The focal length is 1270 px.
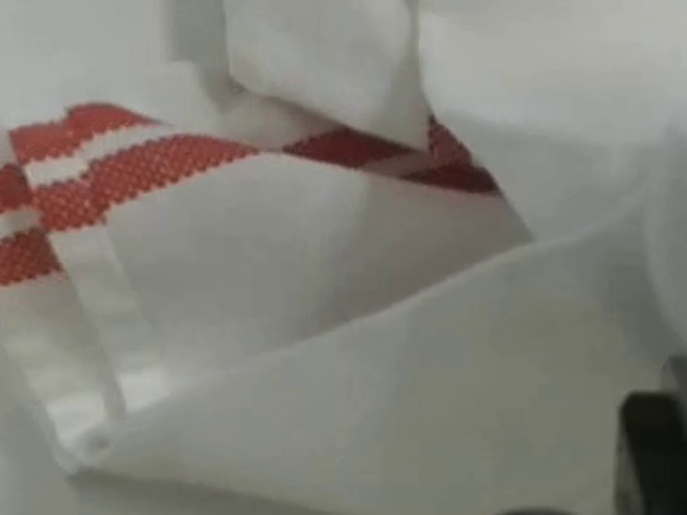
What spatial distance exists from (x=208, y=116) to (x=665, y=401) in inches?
6.48

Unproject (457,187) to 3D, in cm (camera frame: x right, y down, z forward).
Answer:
(2.6, -1.6, 28.3)

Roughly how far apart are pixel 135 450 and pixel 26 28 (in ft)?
0.31

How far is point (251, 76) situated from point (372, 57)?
0.03m

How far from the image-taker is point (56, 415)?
0.29m

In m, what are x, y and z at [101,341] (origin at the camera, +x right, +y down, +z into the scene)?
(-0.053, 0.019, 0.289)

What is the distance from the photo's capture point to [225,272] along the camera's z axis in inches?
11.22

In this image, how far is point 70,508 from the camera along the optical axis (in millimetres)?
316

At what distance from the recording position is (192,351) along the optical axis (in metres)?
0.29

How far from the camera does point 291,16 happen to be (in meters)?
0.28

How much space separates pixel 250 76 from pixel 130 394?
0.08 meters

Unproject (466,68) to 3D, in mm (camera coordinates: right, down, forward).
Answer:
(24, -37, 247)

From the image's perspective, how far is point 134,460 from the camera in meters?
0.29

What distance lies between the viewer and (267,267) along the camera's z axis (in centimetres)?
28.4

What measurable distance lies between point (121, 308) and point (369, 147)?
0.214 feet

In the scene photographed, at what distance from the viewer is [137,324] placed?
0.29 metres

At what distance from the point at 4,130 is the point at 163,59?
0.04m

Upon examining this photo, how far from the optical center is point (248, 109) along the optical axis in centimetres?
29.6
